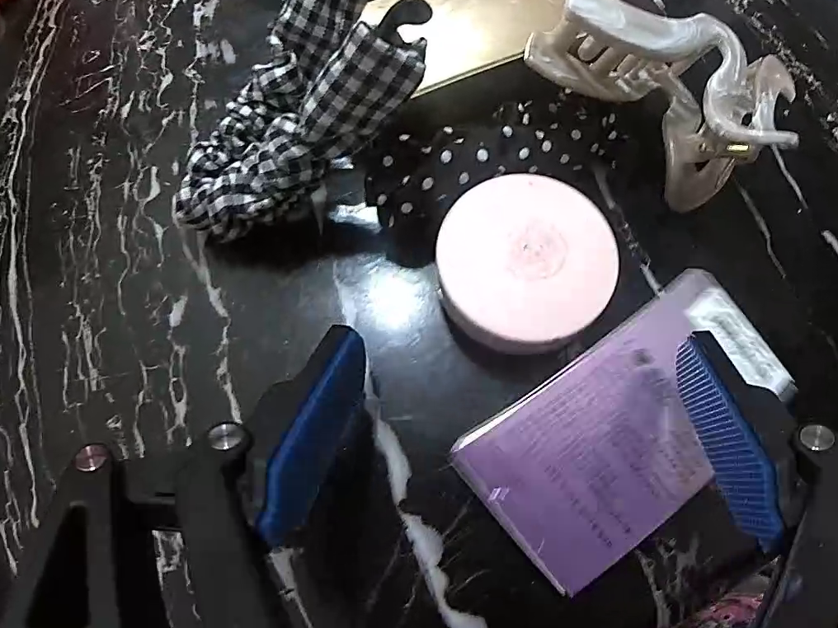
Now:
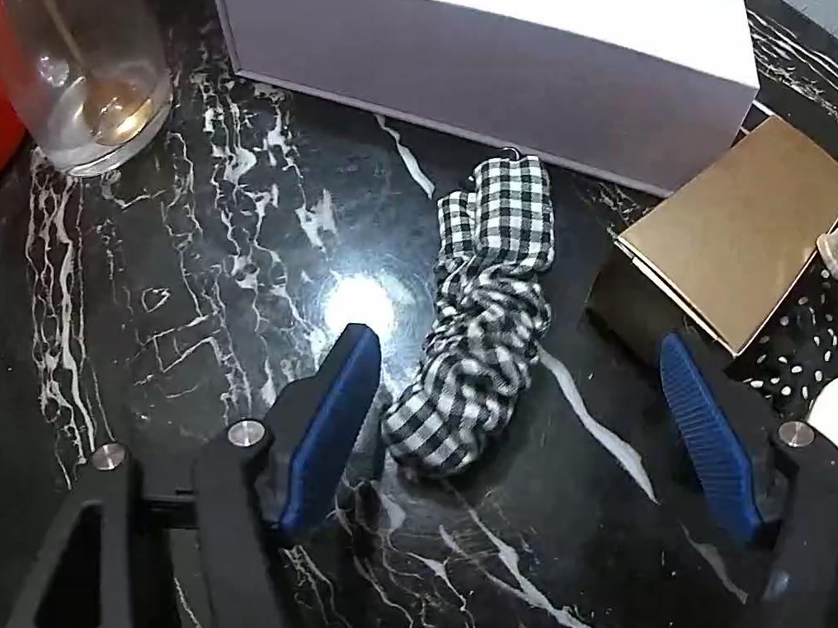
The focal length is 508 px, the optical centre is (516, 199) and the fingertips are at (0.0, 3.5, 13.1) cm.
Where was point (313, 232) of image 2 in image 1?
[197, 18]
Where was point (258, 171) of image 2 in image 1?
out of view
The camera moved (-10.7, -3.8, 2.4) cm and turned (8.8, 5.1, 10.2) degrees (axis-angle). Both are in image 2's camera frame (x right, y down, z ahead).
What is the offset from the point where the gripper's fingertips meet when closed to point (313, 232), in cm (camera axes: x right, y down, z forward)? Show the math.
In image 1: (197, 18)
Lens distortion: too large to triangulate
Estimated depth ≈ 16.2 cm
Right of the camera ≈ -6.9 cm
Down from the camera ≈ 1.1 cm
From the fingertips = (right, down, depth) − fingertips = (-6.9, 1.1, 16.2) − (0.0, 3.5, 13.1) = (-6.9, -2.4, 3.1) cm
Would closing now pinch that exact spot? no
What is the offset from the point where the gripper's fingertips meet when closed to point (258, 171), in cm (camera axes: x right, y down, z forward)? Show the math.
In image 1: out of view, so can't triangulate
Estimated depth ≈ 17.7 cm
Right of the camera ≈ -9.9 cm
Down from the camera ≈ -1.1 cm
From the fingertips = (right, down, depth) − fingertips = (-9.9, -1.1, 17.7) − (0.0, 3.5, 13.1) = (-9.9, -4.6, 4.6) cm
Would closing now pinch that exact spot? no
